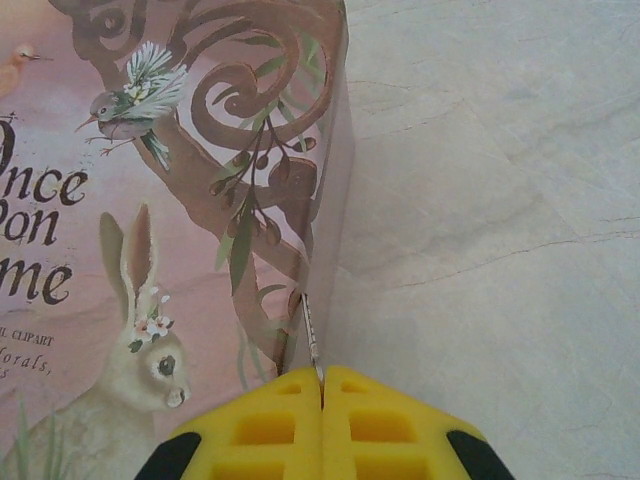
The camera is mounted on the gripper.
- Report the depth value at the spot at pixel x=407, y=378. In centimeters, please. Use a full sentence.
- From the viewpoint of this photo, the spot at pixel x=407, y=378 is 16.6 centimeters away.
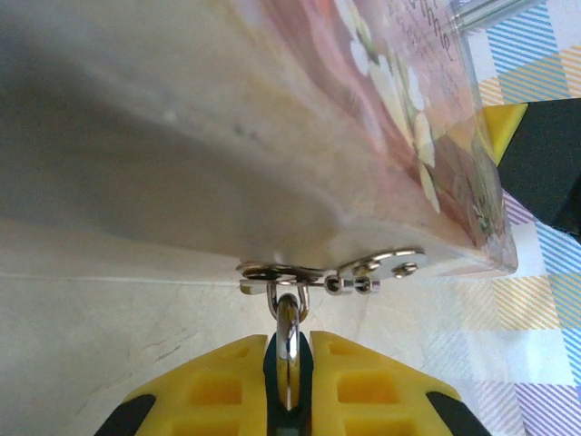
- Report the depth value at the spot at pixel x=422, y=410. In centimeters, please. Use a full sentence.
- From the viewpoint of this photo, the spot at pixel x=422, y=410 is 5.7 centimeters away.
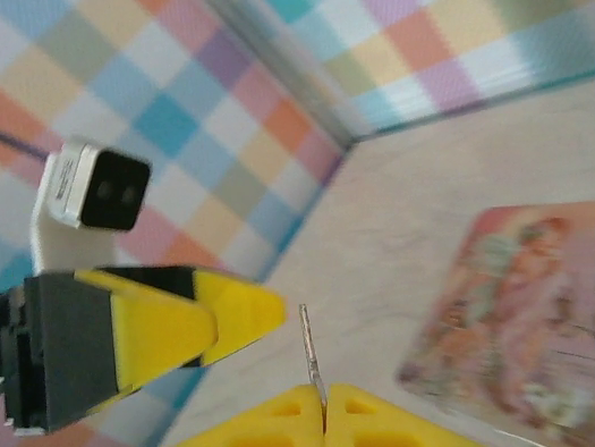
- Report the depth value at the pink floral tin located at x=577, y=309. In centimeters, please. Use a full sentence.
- From the viewpoint of this photo, the pink floral tin located at x=577, y=309 is 27.1 centimeters away.
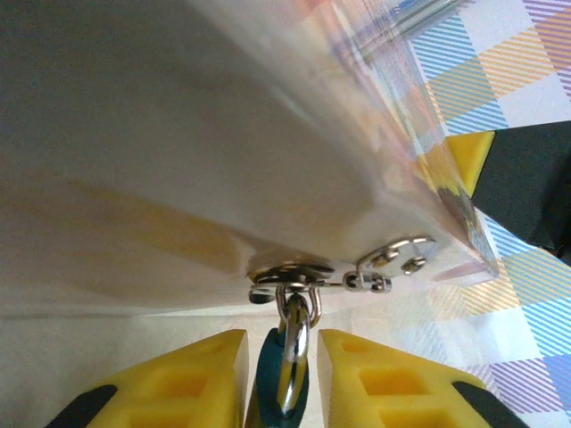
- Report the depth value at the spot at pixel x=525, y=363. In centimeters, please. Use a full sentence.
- From the viewpoint of this photo, the spot at pixel x=525, y=363 is 59.5 centimeters away.
